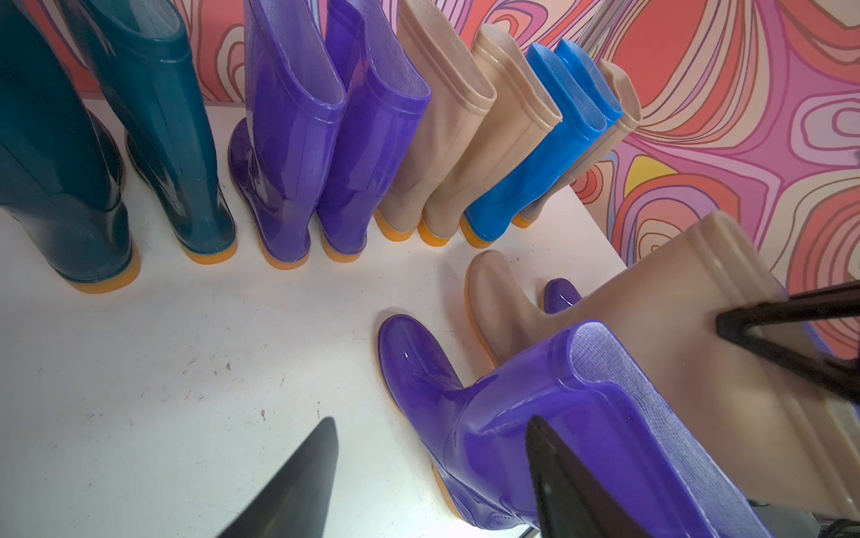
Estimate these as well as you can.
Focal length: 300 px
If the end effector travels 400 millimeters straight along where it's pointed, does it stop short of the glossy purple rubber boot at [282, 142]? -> Nope
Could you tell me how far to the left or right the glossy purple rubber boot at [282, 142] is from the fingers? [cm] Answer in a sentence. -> Centering the tool tip on the glossy purple rubber boot at [282, 142] calls for a sideways translation of 11.4 centimeters left.
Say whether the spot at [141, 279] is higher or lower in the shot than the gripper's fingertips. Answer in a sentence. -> The spot at [141, 279] is higher in the shot.
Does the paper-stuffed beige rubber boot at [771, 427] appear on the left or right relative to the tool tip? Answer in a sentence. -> In this image, the paper-stuffed beige rubber boot at [771, 427] sits on the gripper's right.
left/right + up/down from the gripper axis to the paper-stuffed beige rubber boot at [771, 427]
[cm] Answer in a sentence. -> Aligning the claw with the paper-stuffed beige rubber boot at [771, 427] in the gripper's frame takes 23.7 centimeters right and 10.1 centimeters down.
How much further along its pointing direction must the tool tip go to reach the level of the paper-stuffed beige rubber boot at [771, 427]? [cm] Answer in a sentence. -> Depth-wise, along the approach, the paper-stuffed beige rubber boot at [771, 427] lies in front of the fingers by 7.6 centimeters.
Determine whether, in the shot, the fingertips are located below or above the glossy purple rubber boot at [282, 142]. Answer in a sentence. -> In the shot, the fingertips are below the glossy purple rubber boot at [282, 142].
